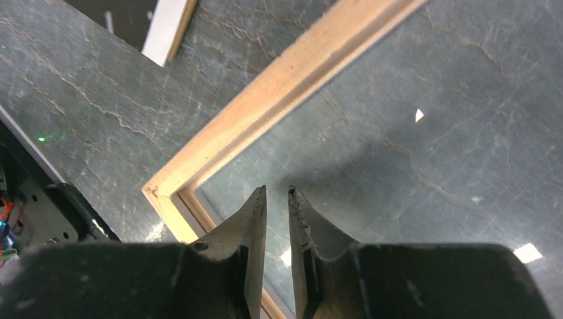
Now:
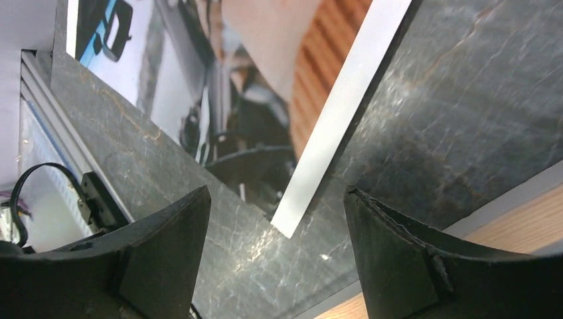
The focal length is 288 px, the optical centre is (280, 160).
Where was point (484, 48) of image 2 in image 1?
out of view
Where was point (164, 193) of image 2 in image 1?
[61, 73]
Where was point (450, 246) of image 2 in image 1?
on the gripper
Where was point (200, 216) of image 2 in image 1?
on the gripper
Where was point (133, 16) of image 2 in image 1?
out of view
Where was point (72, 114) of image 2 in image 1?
out of view
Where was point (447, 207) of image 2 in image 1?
[405, 43]
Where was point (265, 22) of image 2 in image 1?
out of view
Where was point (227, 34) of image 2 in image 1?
out of view
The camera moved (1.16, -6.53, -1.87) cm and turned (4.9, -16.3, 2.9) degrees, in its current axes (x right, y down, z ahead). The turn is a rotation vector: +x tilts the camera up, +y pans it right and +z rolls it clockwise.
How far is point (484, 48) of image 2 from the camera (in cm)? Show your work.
Same point in image 1: out of view, so can't triangulate
Depth ≈ 10.9 cm
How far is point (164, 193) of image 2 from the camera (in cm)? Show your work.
Same point in image 1: (61, 73)
Lens distortion: small
Without the rotation = (61, 73) rotated by (-4.9, 16.3, -2.9) degrees = (170, 117)
Disparity in y = 117 - 193 = -76 px
Pixels from centre = 117 - 160 = -43 px
Depth = (focal length · move down - pixels from centre · move ahead) / disparity = (288 · (-6.53) - (-43) · (-1.87)) / (-76) = (-1880.64 - 80.41) / (-76) = -1961.05 / (-76) = 25.8 cm
